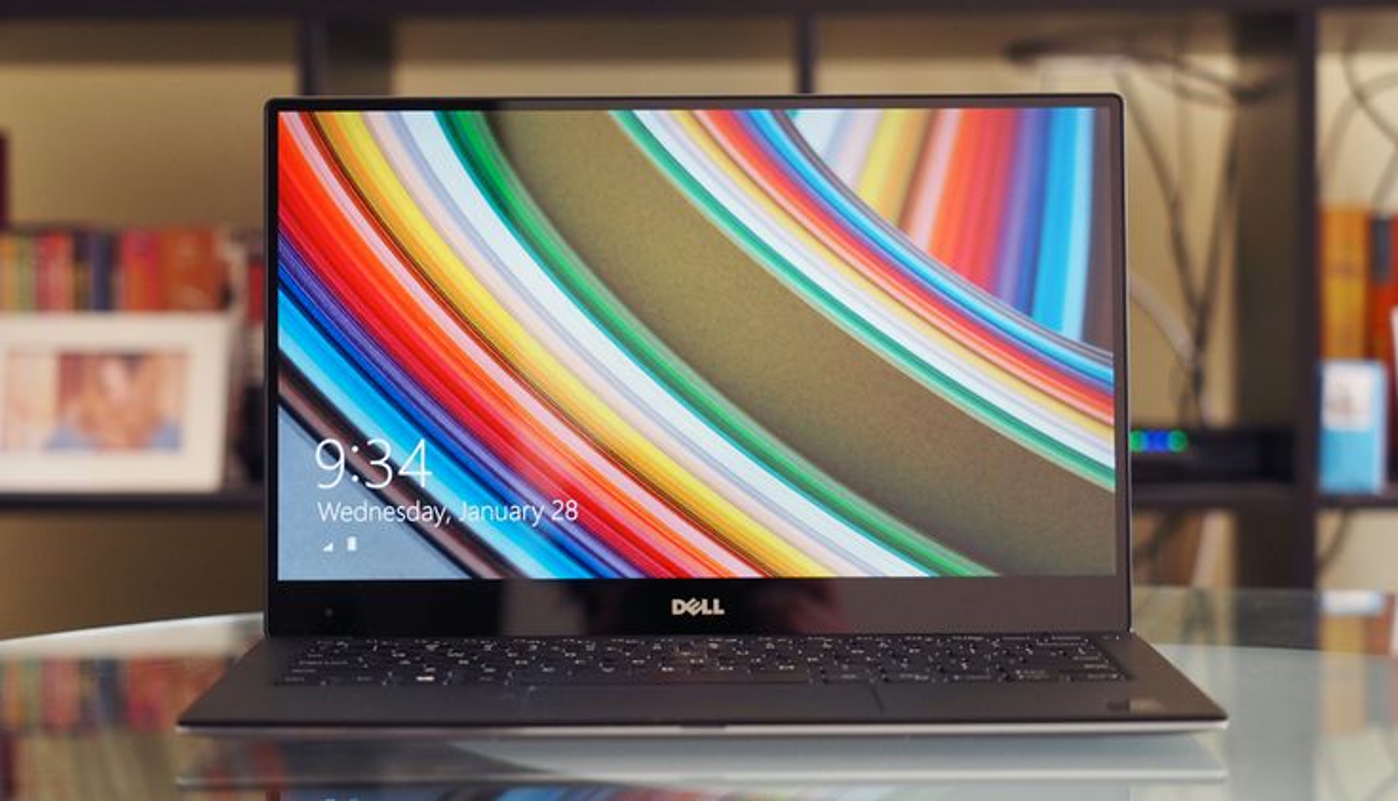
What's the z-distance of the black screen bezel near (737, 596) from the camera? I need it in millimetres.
869 mm.
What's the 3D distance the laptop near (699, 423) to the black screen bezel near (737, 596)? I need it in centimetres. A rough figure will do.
6 cm.
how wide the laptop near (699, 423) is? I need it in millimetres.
299 mm.
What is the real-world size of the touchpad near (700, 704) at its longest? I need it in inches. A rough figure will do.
4 in.
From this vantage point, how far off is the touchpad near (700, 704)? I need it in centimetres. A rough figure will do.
76 cm.
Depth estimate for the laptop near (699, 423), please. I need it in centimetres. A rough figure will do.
87 cm.
